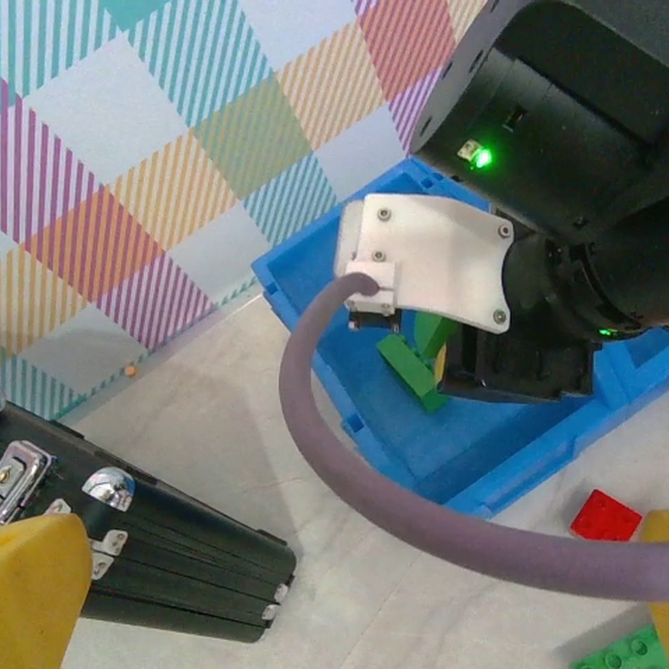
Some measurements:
> To push the black case near (180,567) off the farther of the photo's left and right edges, which side of it do I poke, left or right?
left
> Suppose the picture is rotated 270 degrees counterclockwise. Is the black case near (180,567) then in the bottom or top half?
top
